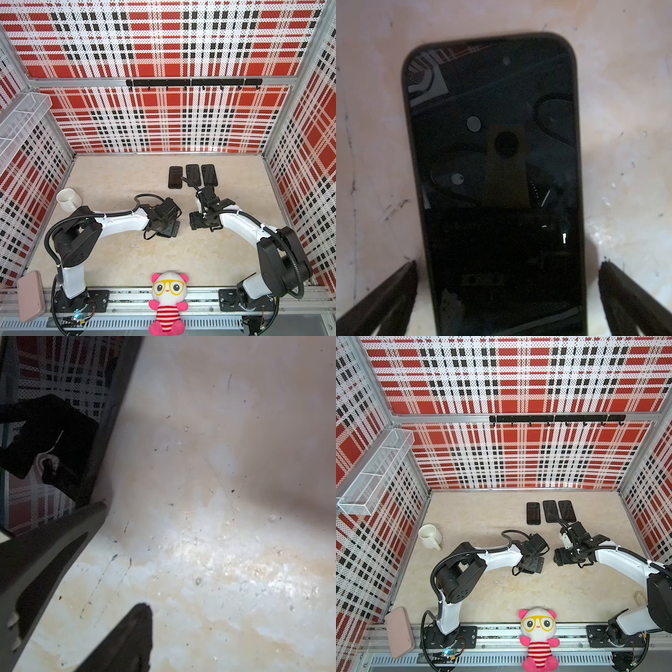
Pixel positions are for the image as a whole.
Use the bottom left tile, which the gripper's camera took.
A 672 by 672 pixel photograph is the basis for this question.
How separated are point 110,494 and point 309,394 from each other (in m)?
0.124

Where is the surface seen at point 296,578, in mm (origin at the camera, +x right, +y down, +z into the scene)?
(67, 38, 139)

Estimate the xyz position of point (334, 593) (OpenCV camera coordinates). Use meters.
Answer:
(0.085, 0.044, 0.131)

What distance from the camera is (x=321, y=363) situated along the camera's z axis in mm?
108

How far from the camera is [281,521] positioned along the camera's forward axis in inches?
5.34

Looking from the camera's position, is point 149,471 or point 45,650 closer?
point 149,471

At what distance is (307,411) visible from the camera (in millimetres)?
116

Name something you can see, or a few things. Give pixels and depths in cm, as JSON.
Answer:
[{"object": "phone", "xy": [57, 396], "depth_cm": 17.5}]

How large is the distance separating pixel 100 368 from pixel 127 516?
78mm

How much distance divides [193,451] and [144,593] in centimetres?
8.8

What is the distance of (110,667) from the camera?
0.079 m

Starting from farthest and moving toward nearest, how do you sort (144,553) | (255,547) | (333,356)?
1. (144,553)
2. (255,547)
3. (333,356)

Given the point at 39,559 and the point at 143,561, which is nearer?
the point at 39,559

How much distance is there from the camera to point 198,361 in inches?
5.34

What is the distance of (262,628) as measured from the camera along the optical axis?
0.509ft

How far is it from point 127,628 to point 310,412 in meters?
0.108

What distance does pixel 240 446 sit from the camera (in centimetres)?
13.6

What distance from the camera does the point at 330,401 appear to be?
0.110 meters
